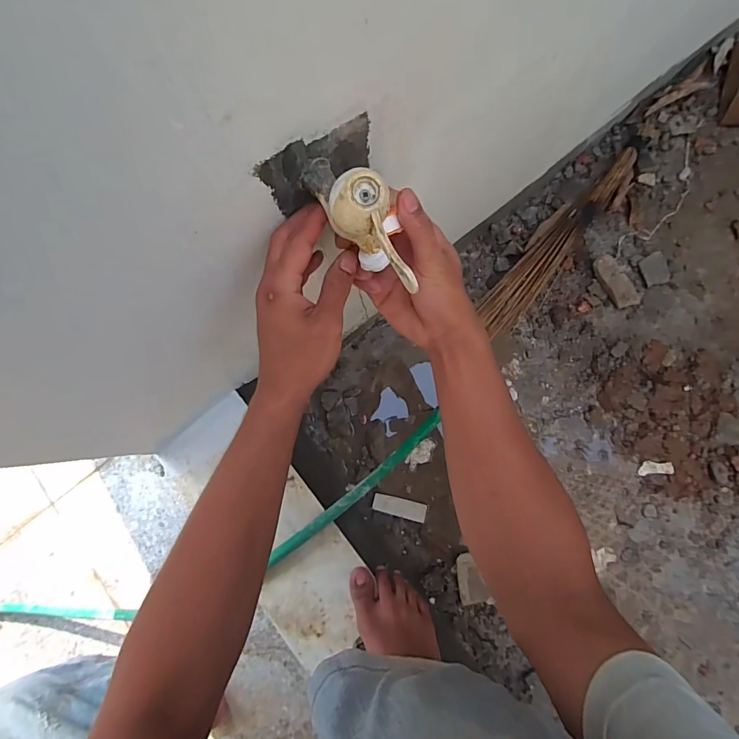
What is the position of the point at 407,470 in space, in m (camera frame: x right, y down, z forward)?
(0.072, 0.195, 0.830)

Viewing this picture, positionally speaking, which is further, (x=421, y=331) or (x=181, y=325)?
(x=181, y=325)

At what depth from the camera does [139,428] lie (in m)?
0.564

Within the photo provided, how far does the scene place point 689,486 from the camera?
78.3 cm

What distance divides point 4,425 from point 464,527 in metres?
0.458

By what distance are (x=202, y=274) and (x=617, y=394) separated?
29.33 inches

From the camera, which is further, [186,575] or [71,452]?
[71,452]

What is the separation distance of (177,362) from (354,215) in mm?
411

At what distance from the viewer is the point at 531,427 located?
0.821 m

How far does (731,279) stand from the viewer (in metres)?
0.801

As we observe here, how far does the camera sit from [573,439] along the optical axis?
815mm

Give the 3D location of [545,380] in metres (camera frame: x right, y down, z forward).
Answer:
(0.337, 0.021, 0.823)

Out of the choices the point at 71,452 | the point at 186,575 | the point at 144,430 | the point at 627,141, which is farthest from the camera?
the point at 627,141

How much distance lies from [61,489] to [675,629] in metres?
1.248

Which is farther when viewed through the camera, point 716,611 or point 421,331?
point 716,611

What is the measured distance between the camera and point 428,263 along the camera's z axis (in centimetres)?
35.8

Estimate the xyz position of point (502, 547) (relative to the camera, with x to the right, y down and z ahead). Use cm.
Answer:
(11.5, 15.5, 37.4)

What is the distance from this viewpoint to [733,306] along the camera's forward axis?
2.635ft

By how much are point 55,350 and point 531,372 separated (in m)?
0.744

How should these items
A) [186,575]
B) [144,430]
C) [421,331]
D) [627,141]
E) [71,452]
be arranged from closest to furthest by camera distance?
[186,575], [421,331], [71,452], [144,430], [627,141]

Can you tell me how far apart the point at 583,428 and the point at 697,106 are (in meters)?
0.674

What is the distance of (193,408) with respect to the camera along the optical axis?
24.33 inches

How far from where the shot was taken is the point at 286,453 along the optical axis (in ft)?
1.167
